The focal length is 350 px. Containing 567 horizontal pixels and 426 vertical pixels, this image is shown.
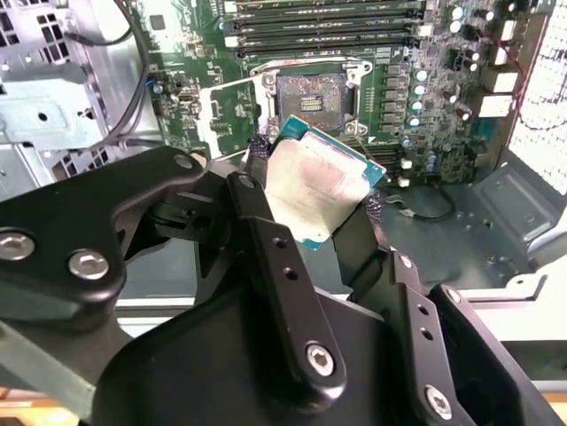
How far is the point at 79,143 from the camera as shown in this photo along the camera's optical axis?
0.823 feet

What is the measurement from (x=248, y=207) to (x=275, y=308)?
37 mm

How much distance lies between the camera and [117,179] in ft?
0.27

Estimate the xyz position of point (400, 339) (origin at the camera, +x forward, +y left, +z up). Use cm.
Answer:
(8.1, -2.7, -3.0)

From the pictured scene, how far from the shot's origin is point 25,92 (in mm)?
231

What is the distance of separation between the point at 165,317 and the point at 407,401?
0.722ft

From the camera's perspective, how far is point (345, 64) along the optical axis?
0.29 metres

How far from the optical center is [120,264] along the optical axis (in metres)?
0.07

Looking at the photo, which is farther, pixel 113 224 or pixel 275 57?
pixel 275 57

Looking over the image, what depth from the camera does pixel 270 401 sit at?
59 millimetres

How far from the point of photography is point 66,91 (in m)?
0.23

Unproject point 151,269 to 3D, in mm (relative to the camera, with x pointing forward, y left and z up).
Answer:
(278, 104, -46)

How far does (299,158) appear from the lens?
0.14 meters

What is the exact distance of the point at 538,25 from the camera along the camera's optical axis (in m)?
0.25

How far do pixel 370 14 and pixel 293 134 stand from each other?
0.631ft

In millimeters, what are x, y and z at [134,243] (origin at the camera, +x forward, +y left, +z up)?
(97, 41, -9)

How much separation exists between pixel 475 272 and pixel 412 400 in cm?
22.7

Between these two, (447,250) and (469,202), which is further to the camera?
(469,202)

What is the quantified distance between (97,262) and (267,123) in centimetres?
27.1

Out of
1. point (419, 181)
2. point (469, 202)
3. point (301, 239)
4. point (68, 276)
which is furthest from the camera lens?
point (419, 181)

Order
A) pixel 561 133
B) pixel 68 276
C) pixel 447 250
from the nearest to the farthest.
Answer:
pixel 68 276, pixel 561 133, pixel 447 250

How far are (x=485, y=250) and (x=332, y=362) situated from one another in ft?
0.84

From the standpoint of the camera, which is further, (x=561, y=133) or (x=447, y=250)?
(x=447, y=250)
